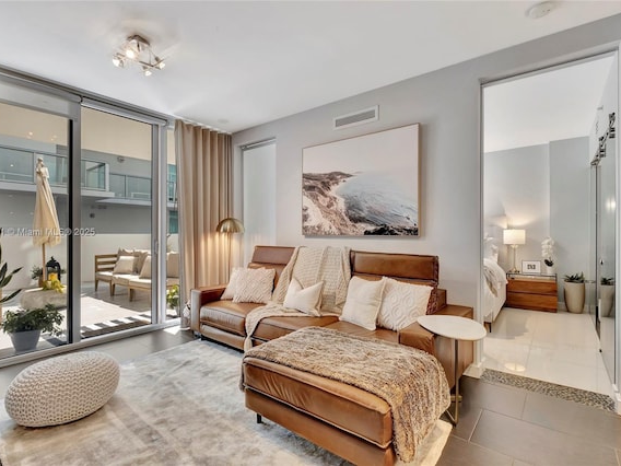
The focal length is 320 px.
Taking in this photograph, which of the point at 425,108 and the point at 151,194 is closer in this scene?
the point at 425,108

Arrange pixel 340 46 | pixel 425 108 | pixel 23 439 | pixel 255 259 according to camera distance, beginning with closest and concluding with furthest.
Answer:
1. pixel 23 439
2. pixel 340 46
3. pixel 425 108
4. pixel 255 259

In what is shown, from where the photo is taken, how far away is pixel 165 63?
2889 mm

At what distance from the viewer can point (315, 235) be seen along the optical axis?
3990mm

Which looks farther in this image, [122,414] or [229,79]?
[229,79]

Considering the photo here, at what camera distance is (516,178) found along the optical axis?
581cm

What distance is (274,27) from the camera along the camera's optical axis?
7.89ft

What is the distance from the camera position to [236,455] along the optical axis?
1.80 m

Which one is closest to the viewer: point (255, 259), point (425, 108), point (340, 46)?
point (340, 46)

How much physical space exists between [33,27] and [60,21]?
0.90ft

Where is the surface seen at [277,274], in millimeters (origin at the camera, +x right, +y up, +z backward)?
(-405, -496, -3837)

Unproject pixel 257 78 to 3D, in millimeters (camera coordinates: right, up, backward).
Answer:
(-537, 1561, -3198)

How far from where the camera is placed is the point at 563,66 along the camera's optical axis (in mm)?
2595

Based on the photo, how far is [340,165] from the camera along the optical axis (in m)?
3.71

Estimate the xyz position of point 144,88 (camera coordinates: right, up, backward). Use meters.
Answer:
(-1.78, 1.56, -3.38)

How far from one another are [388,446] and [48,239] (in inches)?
148

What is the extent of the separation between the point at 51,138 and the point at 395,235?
381cm

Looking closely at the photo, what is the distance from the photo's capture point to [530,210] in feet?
18.6

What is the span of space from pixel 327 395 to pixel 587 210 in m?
5.68

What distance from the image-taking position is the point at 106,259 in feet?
12.6

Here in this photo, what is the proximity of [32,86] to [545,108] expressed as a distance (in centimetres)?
582

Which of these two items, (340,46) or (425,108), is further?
(425,108)

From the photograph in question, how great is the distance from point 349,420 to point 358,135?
2891 mm
